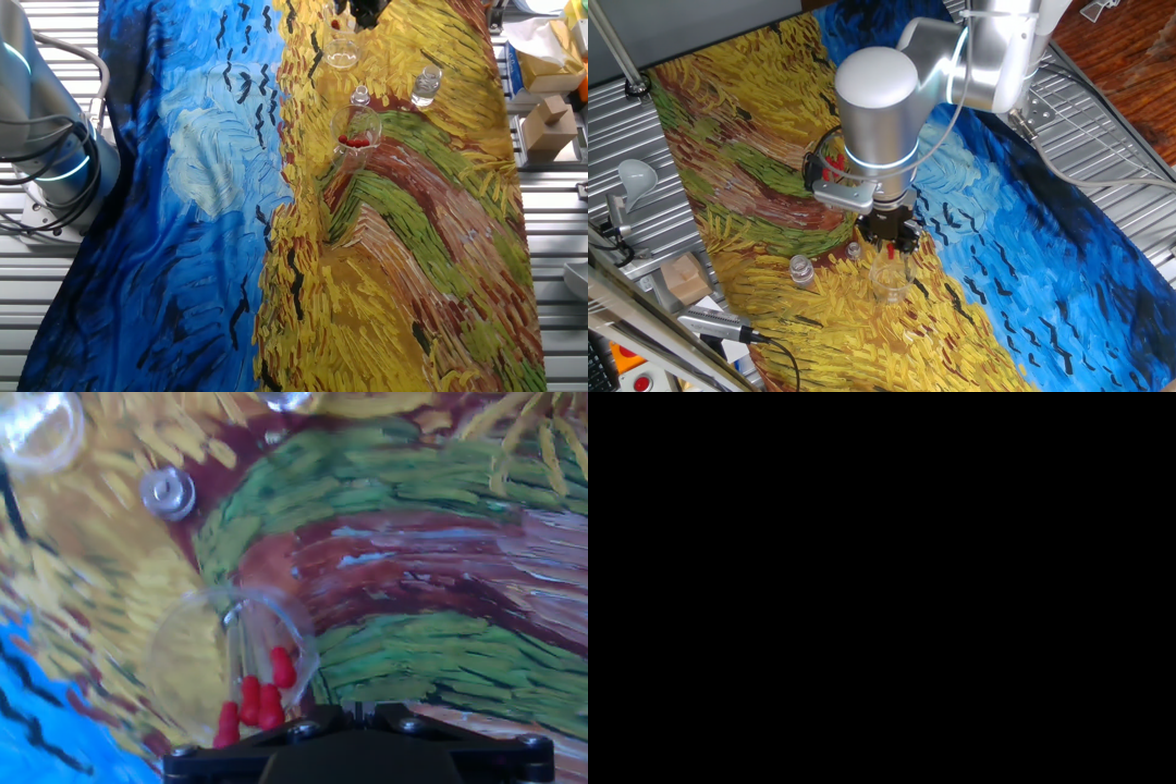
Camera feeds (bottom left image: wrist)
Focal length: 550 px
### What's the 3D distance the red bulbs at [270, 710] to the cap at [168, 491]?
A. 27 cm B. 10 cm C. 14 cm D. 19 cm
D. 19 cm

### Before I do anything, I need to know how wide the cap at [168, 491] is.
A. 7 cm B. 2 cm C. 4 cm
C. 4 cm

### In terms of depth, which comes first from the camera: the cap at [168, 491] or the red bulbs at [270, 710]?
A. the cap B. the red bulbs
B. the red bulbs

